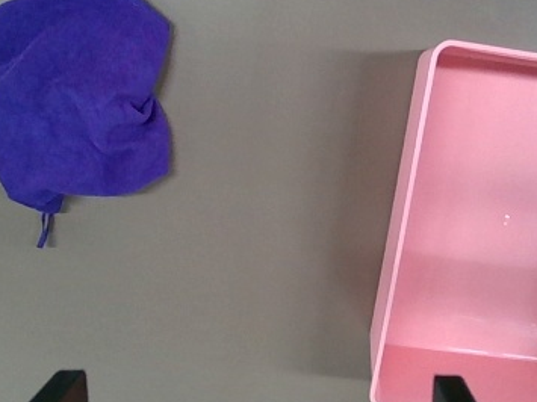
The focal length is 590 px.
What's the z-distance of the purple cloth at (74, 121) from the camera?
[a] 16.8 centimetres
[b] 52.3 centimetres
[c] 29.7 centimetres
b
What's the planar correction from the current tool axis to the purple cloth at (74, 121)?
[a] 19.2 centimetres left, then 6.4 centimetres down
[b] 19.2 centimetres left, then 6.4 centimetres up
[c] 19.2 centimetres right, then 6.4 centimetres down
[d] 19.2 centimetres right, then 6.4 centimetres up
b
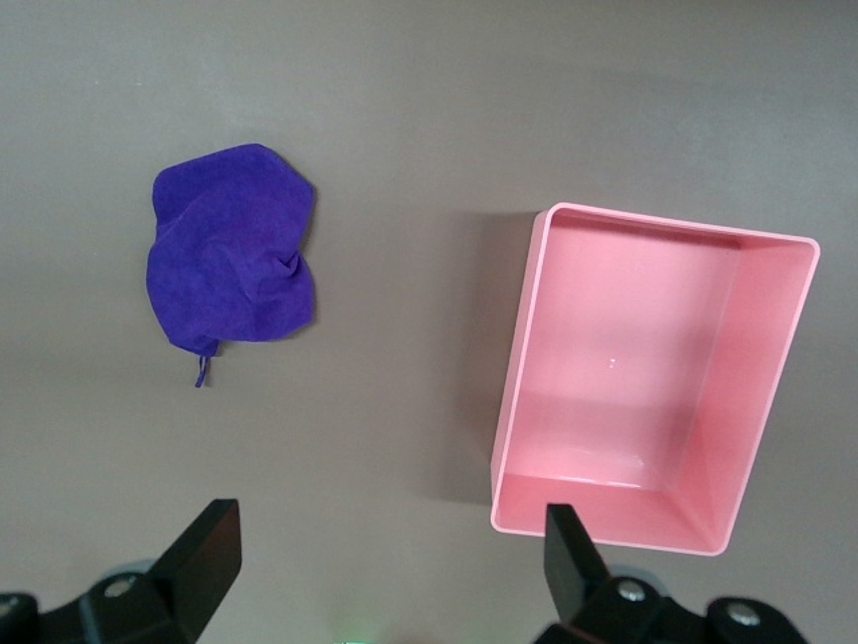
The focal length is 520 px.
What's the z-distance of the purple cloth at (228, 275) from the camera?
[a] 114.4 centimetres
[b] 52.0 centimetres
b
What's the planar correction from the current tool axis to the purple cloth at (228, 275)?
[a] 19.0 centimetres right, then 6.7 centimetres up
[b] 19.0 centimetres left, then 6.7 centimetres up
[c] 19.0 centimetres right, then 6.7 centimetres down
[d] 19.0 centimetres left, then 6.7 centimetres down
b
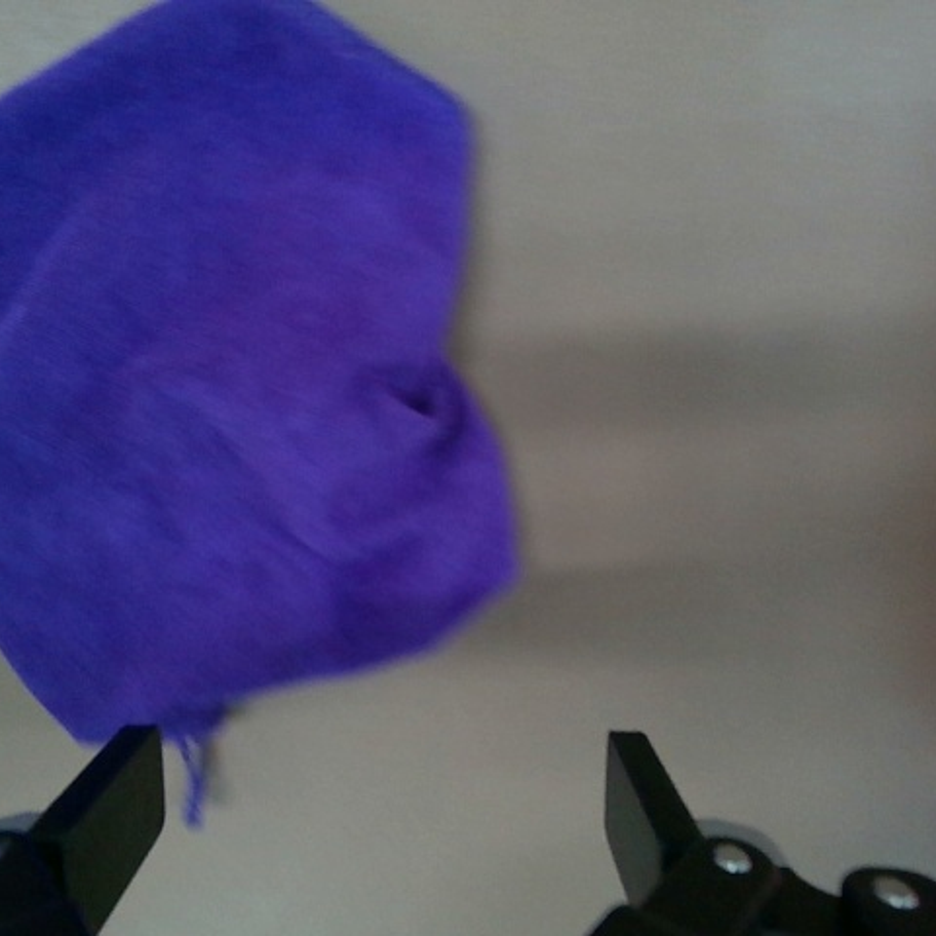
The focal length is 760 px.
What's the z-distance of the purple cloth at (223, 486) from the camera?
[a] 21.1 centimetres
[b] 60.9 centimetres
[c] 35.9 centimetres
a
What's the planar correction from the current tool axis to the purple cloth at (223, 486)?
[a] 5.0 centimetres left, then 5.0 centimetres up
[b] 5.0 centimetres right, then 5.0 centimetres up
[c] 5.0 centimetres right, then 5.0 centimetres down
[d] 5.0 centimetres left, then 5.0 centimetres down
a
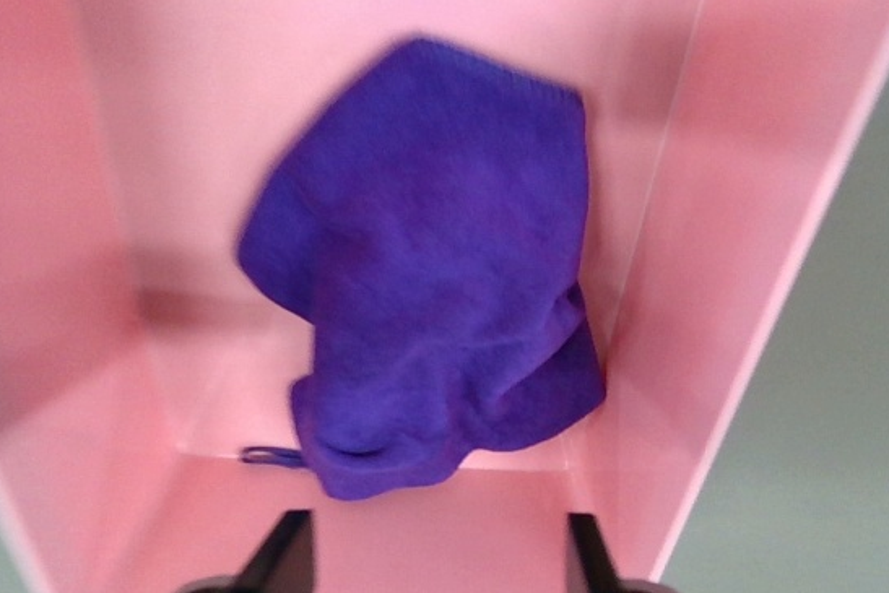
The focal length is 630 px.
What's the z-distance of the purple cloth at (415, 228) from the camera?
[a] 23.6 centimetres
[b] 71.9 centimetres
[c] 41.2 centimetres
[d] 13.5 centimetres
a
What's the planar correction from the current tool axis to the purple cloth at (415, 228)?
[a] 1.5 centimetres left, then 8.3 centimetres up
[b] 1.5 centimetres left, then 8.3 centimetres down
a
